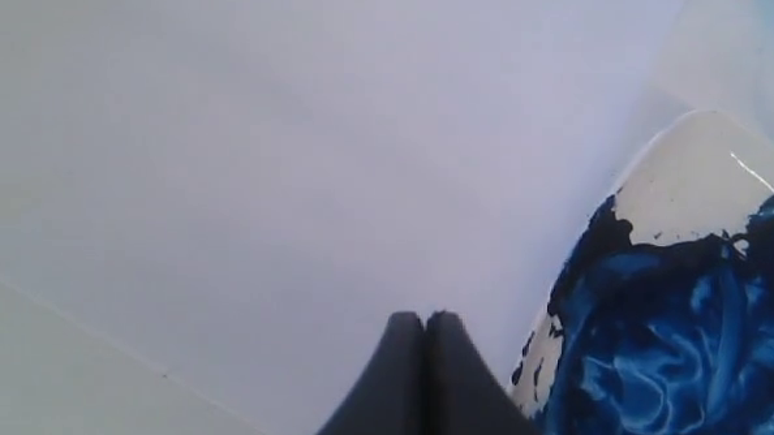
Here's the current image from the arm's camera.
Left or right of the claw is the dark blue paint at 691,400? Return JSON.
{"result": "right"}
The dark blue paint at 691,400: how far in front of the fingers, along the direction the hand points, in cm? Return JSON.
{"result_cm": 11.4}
